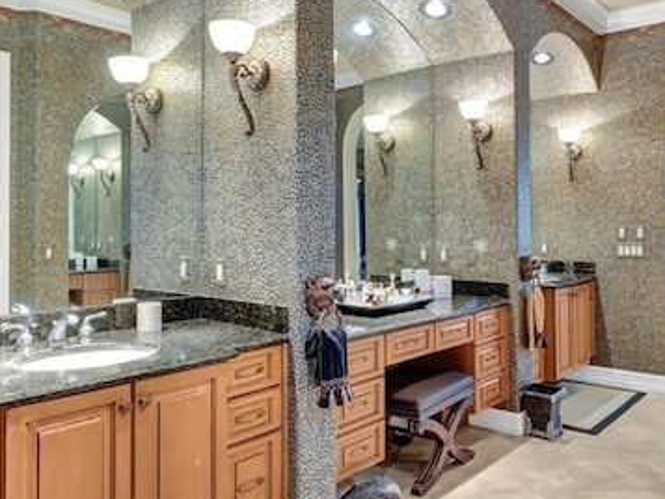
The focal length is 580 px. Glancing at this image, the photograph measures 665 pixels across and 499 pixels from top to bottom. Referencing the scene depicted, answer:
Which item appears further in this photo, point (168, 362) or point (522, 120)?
point (522, 120)

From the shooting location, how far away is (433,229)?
432 centimetres

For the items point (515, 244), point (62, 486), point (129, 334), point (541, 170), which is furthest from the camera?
point (541, 170)

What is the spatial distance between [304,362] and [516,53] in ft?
8.63

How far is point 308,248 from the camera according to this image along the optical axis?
248 centimetres

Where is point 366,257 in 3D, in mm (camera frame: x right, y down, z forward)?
(248, 57, 4210)

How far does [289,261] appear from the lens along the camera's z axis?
2.45 m

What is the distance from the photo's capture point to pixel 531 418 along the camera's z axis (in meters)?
3.88

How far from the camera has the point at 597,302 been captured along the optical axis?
5135 millimetres

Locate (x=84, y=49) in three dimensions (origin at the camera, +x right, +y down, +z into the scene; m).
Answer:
(-1.17, -0.95, 2.81)

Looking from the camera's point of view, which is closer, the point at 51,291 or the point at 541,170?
the point at 51,291

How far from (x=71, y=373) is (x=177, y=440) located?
438 millimetres

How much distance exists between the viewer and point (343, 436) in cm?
273

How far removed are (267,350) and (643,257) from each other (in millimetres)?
3824

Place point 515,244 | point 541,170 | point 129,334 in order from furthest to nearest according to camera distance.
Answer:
point 541,170 > point 515,244 > point 129,334

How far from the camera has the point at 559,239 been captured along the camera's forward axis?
212 inches

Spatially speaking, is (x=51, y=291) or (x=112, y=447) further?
(x=51, y=291)

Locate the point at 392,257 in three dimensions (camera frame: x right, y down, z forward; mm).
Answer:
(449, 59, 4332)

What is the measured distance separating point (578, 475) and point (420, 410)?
108 centimetres

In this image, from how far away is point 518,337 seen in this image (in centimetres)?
387

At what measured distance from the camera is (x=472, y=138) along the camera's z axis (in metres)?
4.05

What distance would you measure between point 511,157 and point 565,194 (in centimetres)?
170

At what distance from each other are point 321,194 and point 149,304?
912 millimetres
